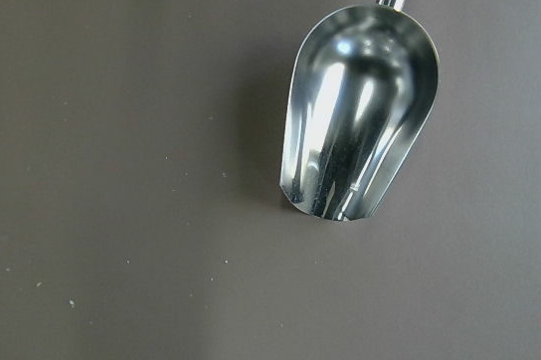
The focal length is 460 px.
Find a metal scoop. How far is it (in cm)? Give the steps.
Pixel: (364, 83)
Edges: (293, 75), (434, 95)
Size in the image = sqrt((434 - 293)^2 + (95 - 75)^2) = 142 px
Real size: about 9.5 cm
Depth = focal length * real size / size in the image = 460 * 9.5 / 142 = 30.8 cm
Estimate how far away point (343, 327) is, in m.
0.336
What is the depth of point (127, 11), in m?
0.338
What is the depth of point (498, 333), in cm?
34.2
